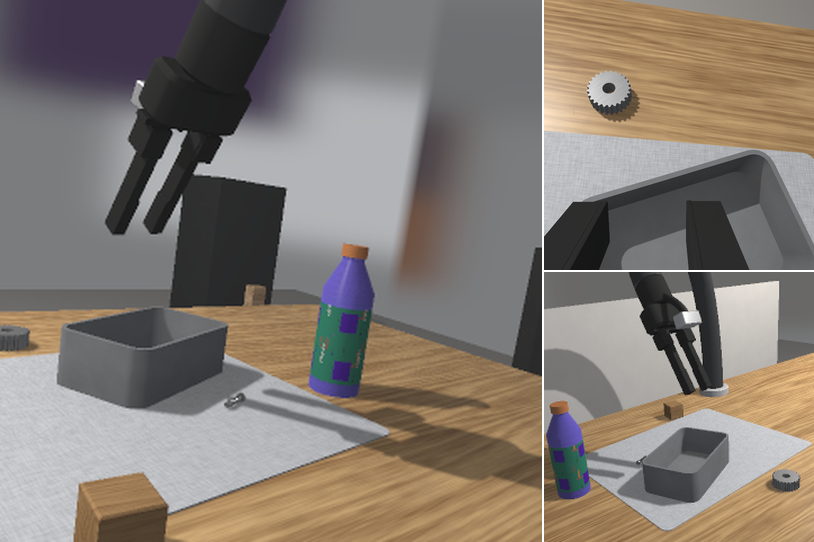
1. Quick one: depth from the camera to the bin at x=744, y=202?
27.5 cm
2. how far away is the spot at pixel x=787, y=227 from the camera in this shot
23.6 cm
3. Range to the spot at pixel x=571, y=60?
33.0 cm
